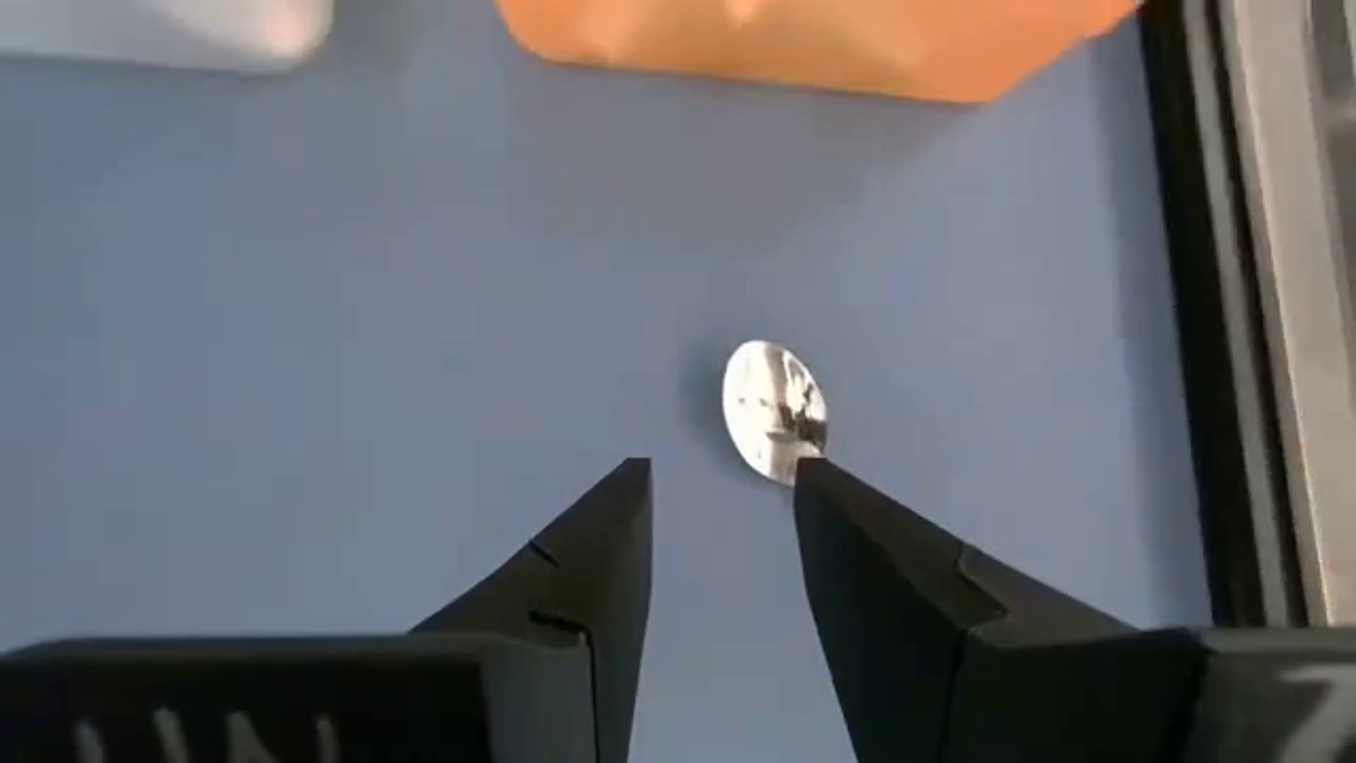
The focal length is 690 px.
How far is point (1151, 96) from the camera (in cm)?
24.3
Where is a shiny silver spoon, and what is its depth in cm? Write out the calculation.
Position in the image: (774, 403)
Endpoints: (735, 446), (809, 373)
Size in the image = sqrt((809 - 735)**2 + (446 - 373)**2) = 104 px
Actual size ~ 3.2 cm
Depth = focal length * actual size / size in the image = 690 * 3.2 / 104 = 21.2 cm
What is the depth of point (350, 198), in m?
0.214
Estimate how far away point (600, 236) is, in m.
0.219
